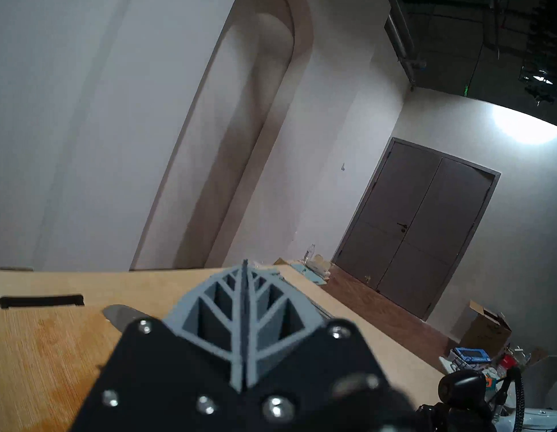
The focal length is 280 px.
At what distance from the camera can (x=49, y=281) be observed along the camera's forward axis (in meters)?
0.38

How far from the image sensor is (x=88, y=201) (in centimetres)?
126.0

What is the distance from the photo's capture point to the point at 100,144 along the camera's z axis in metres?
1.19

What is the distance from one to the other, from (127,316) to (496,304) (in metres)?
4.34

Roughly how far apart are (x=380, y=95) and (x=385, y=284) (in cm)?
263.8

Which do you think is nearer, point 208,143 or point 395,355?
point 395,355

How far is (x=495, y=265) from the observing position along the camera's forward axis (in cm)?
342.8

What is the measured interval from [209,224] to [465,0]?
4.02 meters

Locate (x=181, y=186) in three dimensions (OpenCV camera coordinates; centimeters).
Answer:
(-66.9, -20.0, 185.8)

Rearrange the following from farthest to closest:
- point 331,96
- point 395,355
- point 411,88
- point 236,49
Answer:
1. point 411,88
2. point 331,96
3. point 236,49
4. point 395,355

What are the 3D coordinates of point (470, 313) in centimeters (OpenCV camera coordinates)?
(246.2, 125.9, 346.0)

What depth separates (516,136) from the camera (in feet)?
11.08

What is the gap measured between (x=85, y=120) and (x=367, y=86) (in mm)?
3161

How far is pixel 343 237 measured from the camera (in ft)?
14.93

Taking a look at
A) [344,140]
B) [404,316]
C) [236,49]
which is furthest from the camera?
[404,316]

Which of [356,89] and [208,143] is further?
[356,89]

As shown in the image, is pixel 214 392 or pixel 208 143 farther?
pixel 208 143

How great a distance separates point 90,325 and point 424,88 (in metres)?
5.07

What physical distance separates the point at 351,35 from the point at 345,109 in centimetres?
65.8

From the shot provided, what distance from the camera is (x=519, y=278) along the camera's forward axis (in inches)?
127.37

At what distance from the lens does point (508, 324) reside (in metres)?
3.22

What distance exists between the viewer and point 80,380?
10.36 inches

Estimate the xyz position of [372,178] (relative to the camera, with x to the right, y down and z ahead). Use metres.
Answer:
(1.489, -0.571, 4.430)
